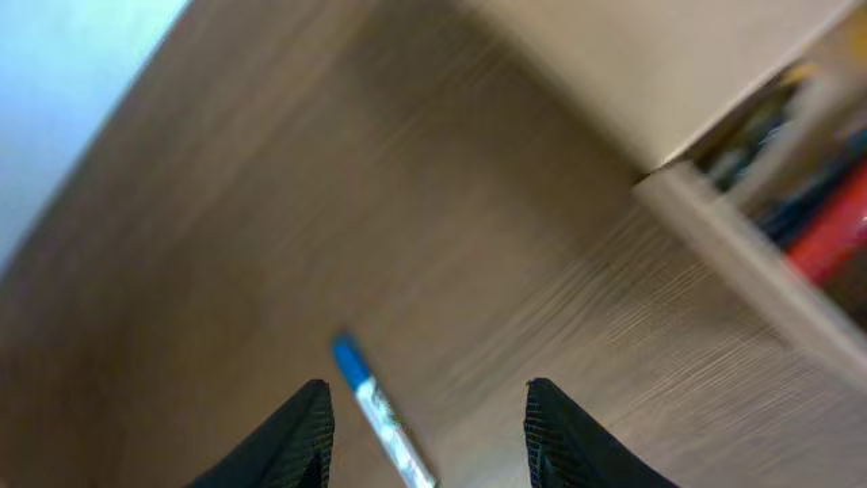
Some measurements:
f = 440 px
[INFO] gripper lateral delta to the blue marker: Left 1.7 inches.
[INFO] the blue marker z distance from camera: 13.3 inches.
